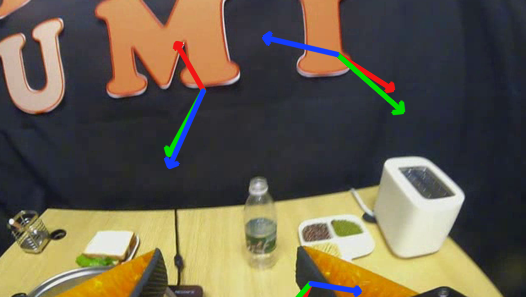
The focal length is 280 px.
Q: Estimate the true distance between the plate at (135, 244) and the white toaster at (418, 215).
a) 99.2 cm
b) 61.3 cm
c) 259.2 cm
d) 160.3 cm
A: b) 61.3 cm
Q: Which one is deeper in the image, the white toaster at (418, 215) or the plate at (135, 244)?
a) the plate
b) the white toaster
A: a) the plate
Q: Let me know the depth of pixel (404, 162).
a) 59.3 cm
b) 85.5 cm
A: a) 59.3 cm
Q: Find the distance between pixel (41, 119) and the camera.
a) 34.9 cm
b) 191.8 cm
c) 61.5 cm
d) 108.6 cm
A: c) 61.5 cm
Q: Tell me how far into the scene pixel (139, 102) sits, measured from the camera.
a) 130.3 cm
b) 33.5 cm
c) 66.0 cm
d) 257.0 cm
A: c) 66.0 cm
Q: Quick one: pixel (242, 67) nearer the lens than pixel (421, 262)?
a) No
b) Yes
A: a) No
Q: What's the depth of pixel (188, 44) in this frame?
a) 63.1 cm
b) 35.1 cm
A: a) 63.1 cm
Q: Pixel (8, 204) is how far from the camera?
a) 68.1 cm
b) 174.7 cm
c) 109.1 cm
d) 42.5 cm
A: a) 68.1 cm
